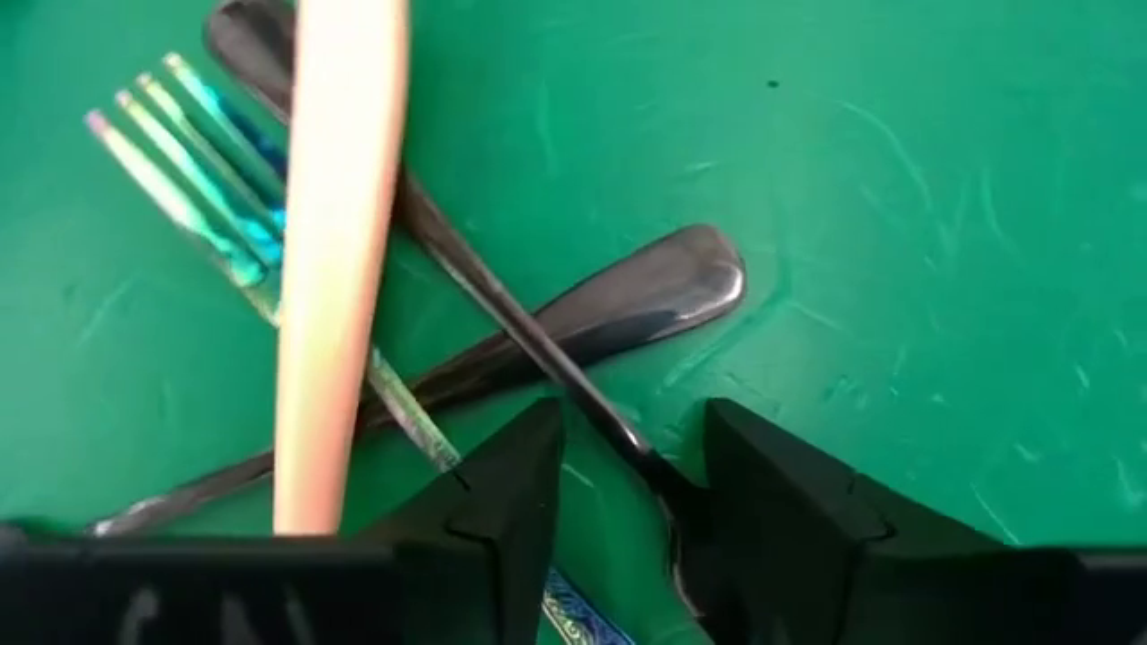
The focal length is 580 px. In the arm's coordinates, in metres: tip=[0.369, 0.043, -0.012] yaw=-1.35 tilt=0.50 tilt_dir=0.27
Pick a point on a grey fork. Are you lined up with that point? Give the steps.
Grey fork: pixel (536, 350)
Where the gripper would land: (634, 422)
Offset right in the image ≈ -0.018 m
Offset up in the image ≈ 0.013 m
Image right, in the arm's axes = (cos(yaw), sin(yaw)) = (cos(-1.35), sin(-1.35)) = (0.219, -0.976)
Image up, in the arm's axes = (-sin(yaw), cos(yaw)) = (0.976, 0.219)
Move = offset right * image right + offset up * image up = -0.018 * (0.219, -0.976) + 0.013 * (0.976, 0.219) = (0.009, 0.020) m
Goal = tip + move = (0.369, 0.043) + (0.009, 0.020) = (0.378, 0.063) m
Length of the move = sqrt(0.009^2 + 0.020^2) = 0.022 m
Lined up (within 0.02 m)? 0.022 >= 0.02, so no
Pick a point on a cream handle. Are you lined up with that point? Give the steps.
Cream handle: pixel (337, 251)
Where the gripper would land: (634, 422)
Offset right in the image ≈ -0.045 m
Offset up in the image ≈ 0.025 m
Image right, in the arm's axes = (cos(yaw), sin(yaw)) = (cos(-1.35), sin(-1.35)) = (0.219, -0.976)
Image up, in the arm's axes = (-sin(yaw), cos(yaw)) = (0.976, 0.219)
Move = offset right * image right + offset up * image up = -0.045 * (0.219, -0.976) + 0.025 * (0.976, 0.219) = (0.015, 0.049) m
Goal = tip + move = (0.369, 0.043) + (0.015, 0.049) = (0.384, 0.092) m
Length of the move = sqrt(0.015^2 + 0.049^2) = 0.051 m
Lined up (within 0.02 m)? 0.051 >= 0.02, so no
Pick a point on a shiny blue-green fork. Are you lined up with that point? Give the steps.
Shiny blue-green fork: pixel (189, 153)
Where the gripper would land: (634, 422)
Offset right in the image ≈ -0.080 m
Offset up in the image ≈ 0.048 m
Image right, in the arm's axes = (cos(yaw), sin(yaw)) = (cos(-1.35), sin(-1.35)) = (0.219, -0.976)
Image up, in the arm's axes = (-sin(yaw), cos(yaw)) = (0.976, 0.219)
Move = offset right * image right + offset up * image up = -0.080 * (0.219, -0.976) + 0.048 * (0.976, 0.219) = (0.029, 0.089) m
Goal = tip + move = (0.369, 0.043) + (0.029, 0.089) = (0.398, 0.132) m
Length of the move = sqrt(0.029^2 + 0.089^2) = 0.094 m
Lined up (within 0.02 m)? 0.094 >= 0.02, so no
